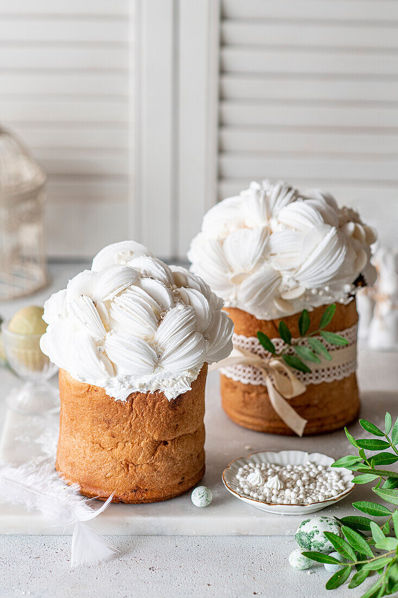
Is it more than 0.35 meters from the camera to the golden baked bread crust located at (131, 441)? yes
